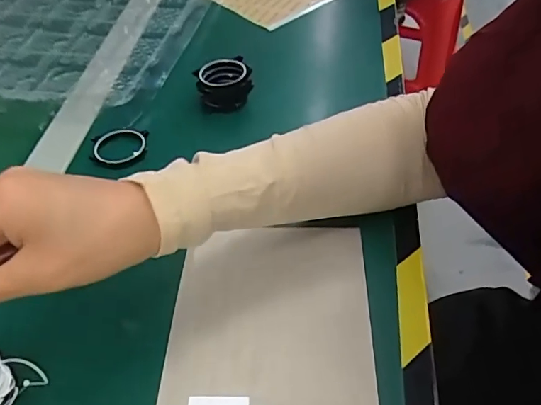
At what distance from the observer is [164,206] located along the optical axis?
243 millimetres

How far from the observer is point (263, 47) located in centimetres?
63.0

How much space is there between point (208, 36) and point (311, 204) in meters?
0.350

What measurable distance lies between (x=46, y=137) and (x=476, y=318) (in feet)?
1.449

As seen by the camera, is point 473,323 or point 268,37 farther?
point 268,37

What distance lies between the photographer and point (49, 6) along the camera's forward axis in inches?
24.77

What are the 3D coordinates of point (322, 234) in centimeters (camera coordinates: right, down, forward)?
(3.9, 2.4, 36.0)

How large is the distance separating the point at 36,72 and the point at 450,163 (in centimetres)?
45.3

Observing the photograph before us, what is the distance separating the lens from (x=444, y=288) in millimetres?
609

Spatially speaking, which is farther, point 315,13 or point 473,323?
point 315,13

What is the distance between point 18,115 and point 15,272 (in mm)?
333

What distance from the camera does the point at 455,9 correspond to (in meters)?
1.423

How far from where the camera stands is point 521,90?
0.823 feet

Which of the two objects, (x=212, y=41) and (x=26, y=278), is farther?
(x=212, y=41)

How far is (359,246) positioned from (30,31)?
0.487 m

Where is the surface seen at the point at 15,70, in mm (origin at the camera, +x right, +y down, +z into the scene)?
(-284, -147, 540)

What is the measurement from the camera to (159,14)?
0.597 metres

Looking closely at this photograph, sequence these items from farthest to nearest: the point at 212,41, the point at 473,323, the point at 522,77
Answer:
1. the point at 212,41
2. the point at 473,323
3. the point at 522,77

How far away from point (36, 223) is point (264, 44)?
471 millimetres

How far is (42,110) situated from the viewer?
486 millimetres

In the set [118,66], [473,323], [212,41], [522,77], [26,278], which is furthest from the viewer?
[212,41]

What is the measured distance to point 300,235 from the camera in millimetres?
359

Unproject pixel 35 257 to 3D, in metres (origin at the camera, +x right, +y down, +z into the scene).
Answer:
(-0.108, 0.025, 0.221)
